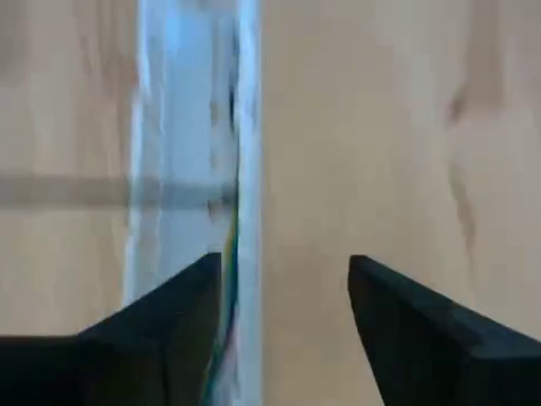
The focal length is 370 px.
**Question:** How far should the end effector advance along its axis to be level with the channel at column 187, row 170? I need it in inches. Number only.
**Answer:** 3.7

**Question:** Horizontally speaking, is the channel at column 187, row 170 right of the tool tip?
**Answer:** no

